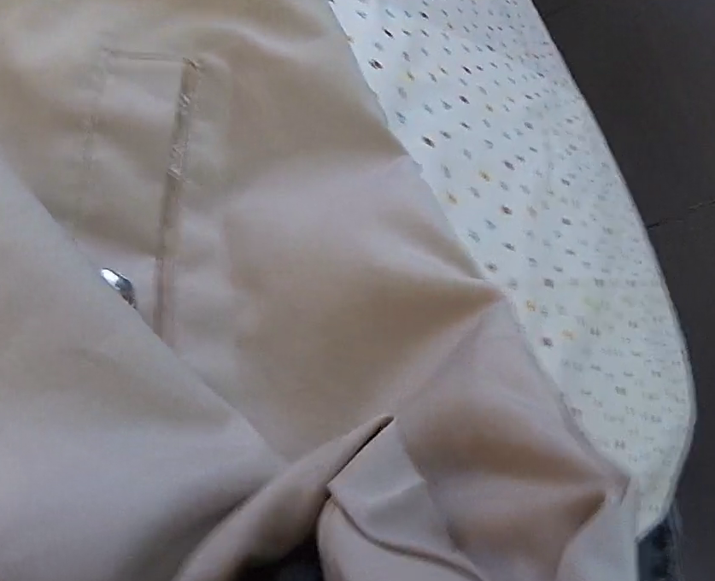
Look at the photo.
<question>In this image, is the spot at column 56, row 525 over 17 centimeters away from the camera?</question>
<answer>no</answer>
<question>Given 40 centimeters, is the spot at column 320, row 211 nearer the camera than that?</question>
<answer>yes</answer>
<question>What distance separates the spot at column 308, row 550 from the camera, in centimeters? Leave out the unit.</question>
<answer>8.8</answer>
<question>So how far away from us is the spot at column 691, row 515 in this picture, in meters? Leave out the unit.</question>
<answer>1.081</answer>
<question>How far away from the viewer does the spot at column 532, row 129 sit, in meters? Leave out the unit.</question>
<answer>0.394</answer>
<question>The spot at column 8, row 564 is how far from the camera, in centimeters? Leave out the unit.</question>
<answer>7.4</answer>
